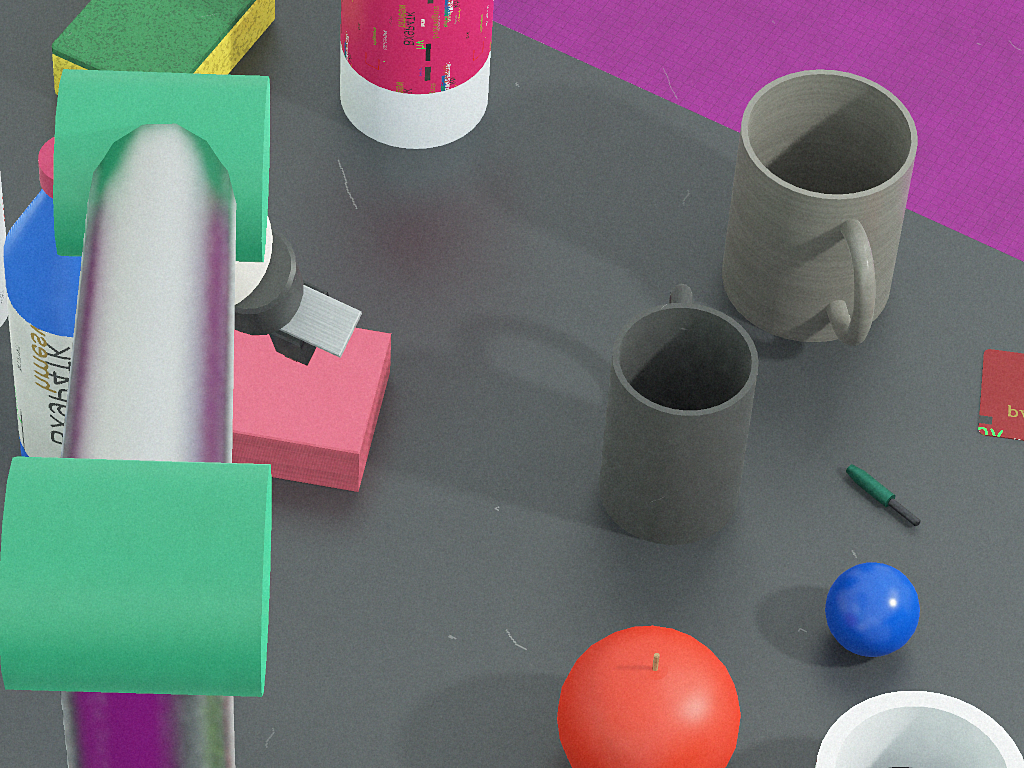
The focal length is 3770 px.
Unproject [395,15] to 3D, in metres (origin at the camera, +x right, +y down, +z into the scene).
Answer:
(-0.057, -0.180, 1.835)

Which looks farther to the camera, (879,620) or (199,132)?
(879,620)

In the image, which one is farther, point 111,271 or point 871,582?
point 871,582

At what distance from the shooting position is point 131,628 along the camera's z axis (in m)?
1.033

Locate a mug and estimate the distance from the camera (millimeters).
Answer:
[814, 238], 1780 millimeters

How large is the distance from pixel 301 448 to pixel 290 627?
0.087 m

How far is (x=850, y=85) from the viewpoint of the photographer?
181.1 centimetres

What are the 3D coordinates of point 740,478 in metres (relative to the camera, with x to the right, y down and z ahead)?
(0.106, 0.044, 1.754)

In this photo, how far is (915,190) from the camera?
118.27 inches

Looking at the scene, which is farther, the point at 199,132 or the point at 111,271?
the point at 199,132

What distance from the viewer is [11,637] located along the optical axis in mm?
1033

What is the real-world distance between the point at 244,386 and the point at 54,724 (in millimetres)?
191

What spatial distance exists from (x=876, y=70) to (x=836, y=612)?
1442 millimetres

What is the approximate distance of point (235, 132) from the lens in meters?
1.297

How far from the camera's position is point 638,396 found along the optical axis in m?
1.687

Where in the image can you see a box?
(309, 408)

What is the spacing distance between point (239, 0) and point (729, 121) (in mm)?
1168

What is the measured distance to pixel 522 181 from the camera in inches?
74.66

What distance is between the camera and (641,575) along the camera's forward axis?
1.744m
